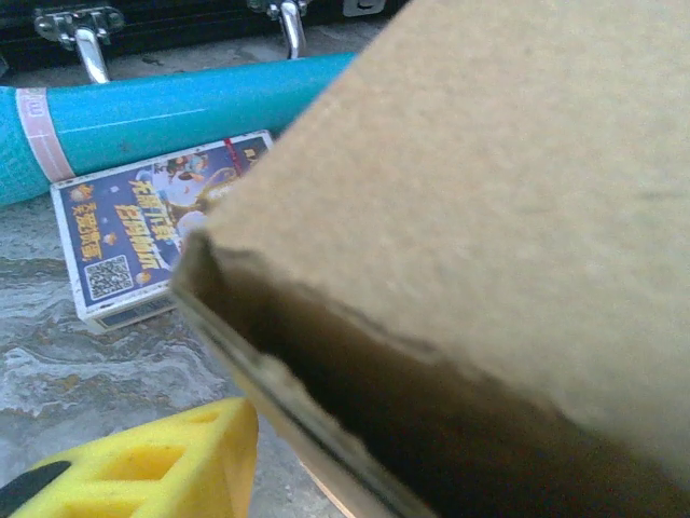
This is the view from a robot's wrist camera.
Input: Which half, top or bottom, does the black case at (164,24) occupy after the frame is given a three-quarter turn anticlockwise?
Output: Top
Input: Which side of the blue cylinder at (119,123) do I put my fingers on to slide it closer to the gripper, left or right, in the camera view?
Output: Left
